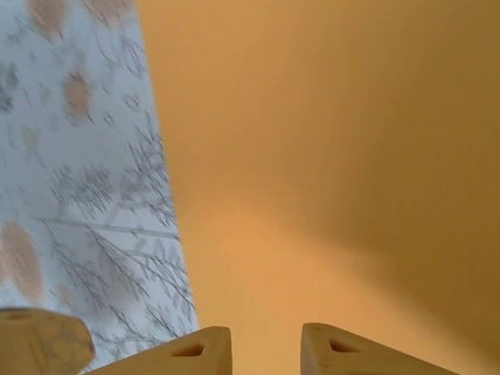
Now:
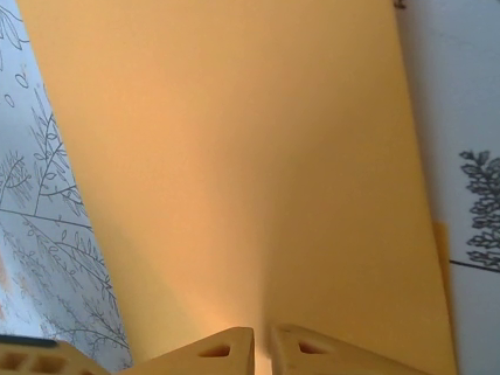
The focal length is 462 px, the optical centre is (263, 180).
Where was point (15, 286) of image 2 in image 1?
[51, 299]
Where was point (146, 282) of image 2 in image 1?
[240, 285]
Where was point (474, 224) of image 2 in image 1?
out of view
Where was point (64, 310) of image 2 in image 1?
[115, 320]
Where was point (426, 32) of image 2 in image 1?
out of view
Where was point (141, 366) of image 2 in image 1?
on the gripper
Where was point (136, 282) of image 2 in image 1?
[226, 286]
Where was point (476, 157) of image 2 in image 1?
out of view
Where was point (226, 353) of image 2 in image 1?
on the gripper
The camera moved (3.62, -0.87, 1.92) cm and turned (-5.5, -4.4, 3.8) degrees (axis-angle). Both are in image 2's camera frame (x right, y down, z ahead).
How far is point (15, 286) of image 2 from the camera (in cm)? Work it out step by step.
In image 1: (51, 299)
Lens distortion: small
Without the rotation = (51, 299) rotated by (5.5, 4.4, -3.8) degrees = (103, 262)
Disparity in x = 103 - 15 = 88 px
Pixels from centre = 103 - 263 = -160 px
Depth = (focal length * move right - pixels from centre * move ahead) / disparity = (462 * 3.62 - (-160) * 1.92) / 88 = (1672.44 - (-307.2)) / 88 = 1979.64 / 88 = 22.5 cm
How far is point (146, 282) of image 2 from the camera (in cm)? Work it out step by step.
In image 1: (240, 285)
Lens distortion: small
Without the rotation = (240, 285) rotated by (5.5, 4.4, -3.8) degrees = (281, 239)
Disparity in x = 281 - 146 = 135 px
Pixels from centre = 281 - 263 = 18 px
Depth = (focal length * move right - pixels from centre * move ahead) / disparity = (462 * 3.62 - 18 * 1.92) / 135 = (1672.44 - 34.56) / 135 = 1637.88 / 135 = 12.1 cm
